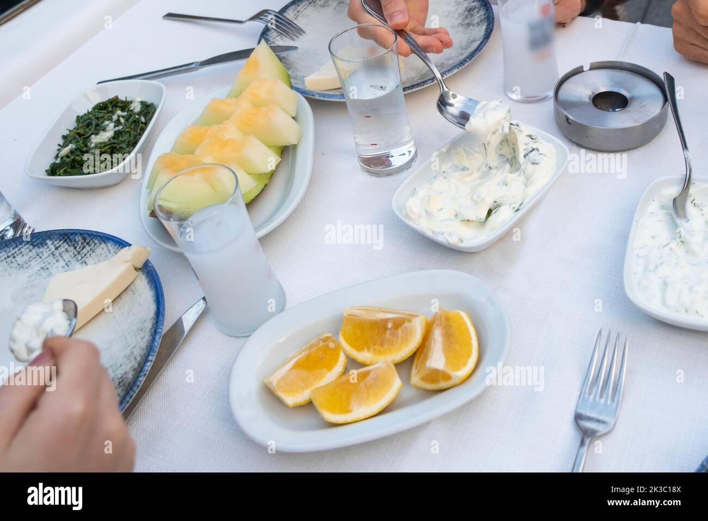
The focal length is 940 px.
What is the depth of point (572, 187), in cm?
80.1
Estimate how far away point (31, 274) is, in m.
0.805
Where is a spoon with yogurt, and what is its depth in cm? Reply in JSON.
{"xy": [683, 195], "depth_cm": 71.4}
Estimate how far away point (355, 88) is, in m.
0.814
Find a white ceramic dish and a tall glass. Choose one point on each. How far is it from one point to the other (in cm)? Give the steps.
White ceramic dish: at (328, 319), depth ~ 71.8 cm
Tall glass: at (221, 247), depth ~ 69.5 cm
Difference across the image ~ 9.6 cm
Depth difference = 71.8 - 69.5 = 2.3 cm
Distance = sqrt(difference across the image**2 + depth difference**2) = sqrt(9.6**2 + 2.3**2) = 9.9 cm
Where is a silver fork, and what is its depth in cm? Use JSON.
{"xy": [599, 396], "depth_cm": 65.2}
